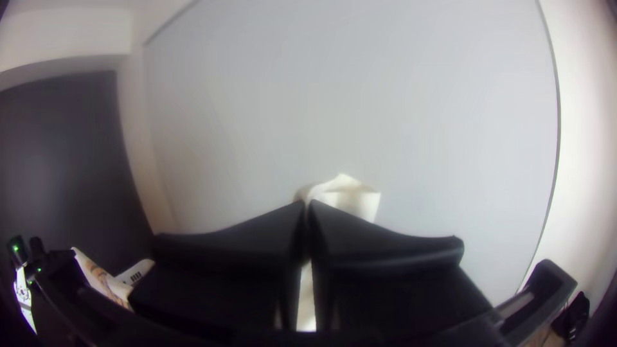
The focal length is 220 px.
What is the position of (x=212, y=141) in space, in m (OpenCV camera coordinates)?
(-0.397, -0.023, 0.847)

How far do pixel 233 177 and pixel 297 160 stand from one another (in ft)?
0.997

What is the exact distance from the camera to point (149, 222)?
1427 millimetres

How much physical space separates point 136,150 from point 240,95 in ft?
3.614

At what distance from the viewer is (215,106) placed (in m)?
0.797

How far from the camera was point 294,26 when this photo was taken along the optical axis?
0.609 metres

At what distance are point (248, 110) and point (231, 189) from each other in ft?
1.139

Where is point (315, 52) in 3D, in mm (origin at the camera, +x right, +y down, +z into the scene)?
(18, -279, 608)

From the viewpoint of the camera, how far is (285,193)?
2.511ft

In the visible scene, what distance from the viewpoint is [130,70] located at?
1.059 metres

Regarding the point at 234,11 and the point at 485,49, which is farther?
the point at 234,11

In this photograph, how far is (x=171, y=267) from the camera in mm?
37

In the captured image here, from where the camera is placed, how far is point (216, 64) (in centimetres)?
75.1

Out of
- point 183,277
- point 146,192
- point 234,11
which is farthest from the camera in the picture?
point 146,192

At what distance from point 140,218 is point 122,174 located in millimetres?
400

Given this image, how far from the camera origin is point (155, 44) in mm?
889

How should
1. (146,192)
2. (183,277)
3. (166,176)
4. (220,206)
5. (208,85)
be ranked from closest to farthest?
(183,277) → (208,85) → (220,206) → (166,176) → (146,192)

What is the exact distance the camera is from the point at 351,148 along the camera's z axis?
638 millimetres

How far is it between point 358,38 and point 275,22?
276 millimetres

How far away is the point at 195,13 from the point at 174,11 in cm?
19.7

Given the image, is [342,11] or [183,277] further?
[342,11]

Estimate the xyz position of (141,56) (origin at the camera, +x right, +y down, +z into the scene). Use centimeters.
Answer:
(-101.6, -55.0, 96.8)

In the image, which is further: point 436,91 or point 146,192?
point 146,192
